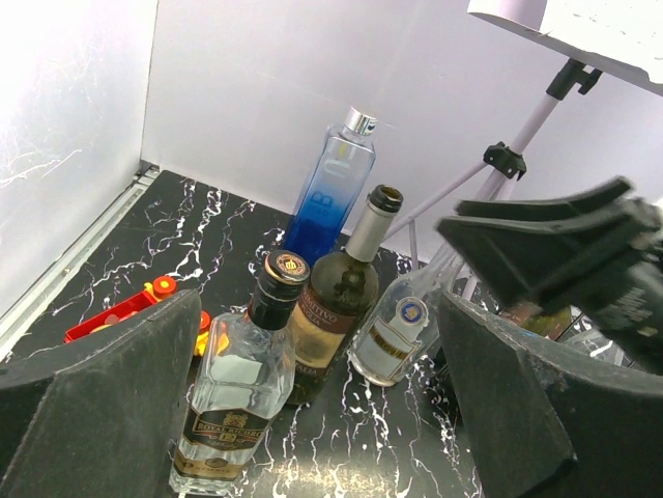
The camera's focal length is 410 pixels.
When you look at this photo, can you tell me which of the two, point (561, 180) or point (550, 280), is positioned farther away from the camera that took it?
point (561, 180)
please estimate depth for point (405, 451)
50.2 centimeters
Can you tell me which is farther away, point (90, 62) or point (609, 145)?
point (609, 145)
How long would a straight line from point (90, 62) to point (550, 280) be?
56.1 centimeters
Is the camera closer to point (271, 169) than to point (166, 19)?
no
Find the distance between point (271, 169) and point (561, 180).
55.0 centimeters
